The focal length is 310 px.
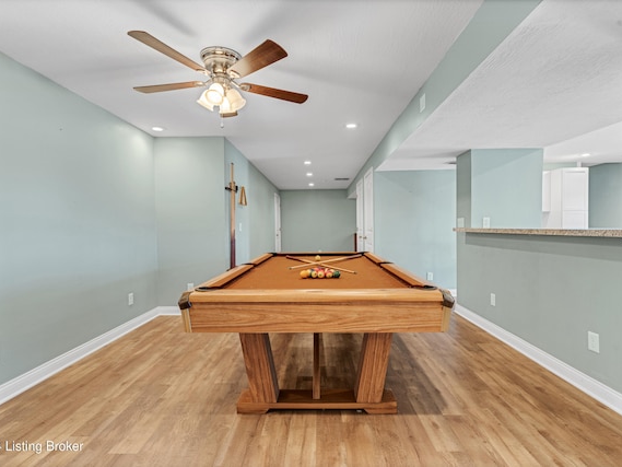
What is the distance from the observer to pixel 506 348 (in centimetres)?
274

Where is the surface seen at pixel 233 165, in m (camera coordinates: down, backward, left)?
(-0.94, -4.30, 1.08)

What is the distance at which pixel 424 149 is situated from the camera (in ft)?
11.5

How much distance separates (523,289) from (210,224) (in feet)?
11.2

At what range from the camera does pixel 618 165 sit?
5462mm

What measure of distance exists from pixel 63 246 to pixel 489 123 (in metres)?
3.70

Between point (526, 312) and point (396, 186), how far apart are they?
267 centimetres

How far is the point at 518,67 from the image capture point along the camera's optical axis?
1.73 meters

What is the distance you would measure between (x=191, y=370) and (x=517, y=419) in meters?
2.18

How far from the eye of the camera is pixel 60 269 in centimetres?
249

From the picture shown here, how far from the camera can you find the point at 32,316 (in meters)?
2.23

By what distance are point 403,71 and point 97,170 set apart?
2.84 m

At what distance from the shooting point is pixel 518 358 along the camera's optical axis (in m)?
2.54

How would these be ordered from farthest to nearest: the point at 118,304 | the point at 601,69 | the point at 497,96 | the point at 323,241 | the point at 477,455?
the point at 323,241, the point at 118,304, the point at 497,96, the point at 601,69, the point at 477,455

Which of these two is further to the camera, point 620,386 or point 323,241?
point 323,241

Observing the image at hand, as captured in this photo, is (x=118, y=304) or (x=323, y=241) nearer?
(x=118, y=304)

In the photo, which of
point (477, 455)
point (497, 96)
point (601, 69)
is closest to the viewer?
point (477, 455)

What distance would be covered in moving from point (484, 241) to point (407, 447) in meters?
2.48

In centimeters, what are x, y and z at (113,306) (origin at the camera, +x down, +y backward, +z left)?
(74, -312, 200)

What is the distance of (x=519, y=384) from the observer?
6.91ft

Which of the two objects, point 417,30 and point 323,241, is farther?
point 323,241

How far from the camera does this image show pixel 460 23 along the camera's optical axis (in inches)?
68.6

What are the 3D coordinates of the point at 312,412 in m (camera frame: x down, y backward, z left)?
(1.05, -1.81, -0.01)
